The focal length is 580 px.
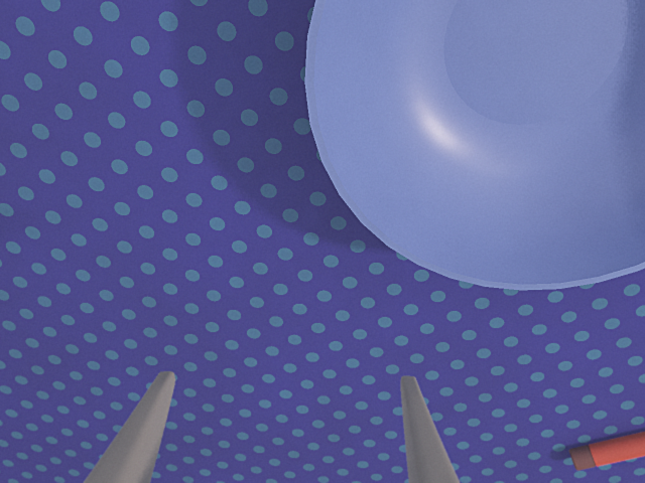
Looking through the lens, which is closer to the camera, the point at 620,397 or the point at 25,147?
the point at 25,147

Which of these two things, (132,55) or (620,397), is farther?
(620,397)

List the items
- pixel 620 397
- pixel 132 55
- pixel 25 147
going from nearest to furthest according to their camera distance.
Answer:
pixel 132 55 → pixel 25 147 → pixel 620 397

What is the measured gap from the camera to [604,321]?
31.2 cm

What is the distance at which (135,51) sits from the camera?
9.68 inches

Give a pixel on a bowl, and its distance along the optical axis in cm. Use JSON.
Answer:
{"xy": [536, 130], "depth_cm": 24.8}

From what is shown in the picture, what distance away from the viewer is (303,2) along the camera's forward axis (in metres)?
0.23

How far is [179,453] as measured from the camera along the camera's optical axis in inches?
15.94

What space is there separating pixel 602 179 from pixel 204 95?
174 millimetres

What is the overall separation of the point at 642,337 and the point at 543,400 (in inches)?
2.72

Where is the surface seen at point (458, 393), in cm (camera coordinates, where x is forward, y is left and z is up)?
(35.2, -8.2, -9.2)

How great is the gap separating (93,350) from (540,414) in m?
0.28

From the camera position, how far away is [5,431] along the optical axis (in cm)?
40.4

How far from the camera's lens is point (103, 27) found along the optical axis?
241 mm

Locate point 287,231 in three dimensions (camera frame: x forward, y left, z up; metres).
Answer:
(0.293, 0.018, 0.005)

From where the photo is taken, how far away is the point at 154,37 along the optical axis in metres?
0.24

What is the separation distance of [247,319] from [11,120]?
0.15 meters

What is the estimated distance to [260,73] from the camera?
0.812ft
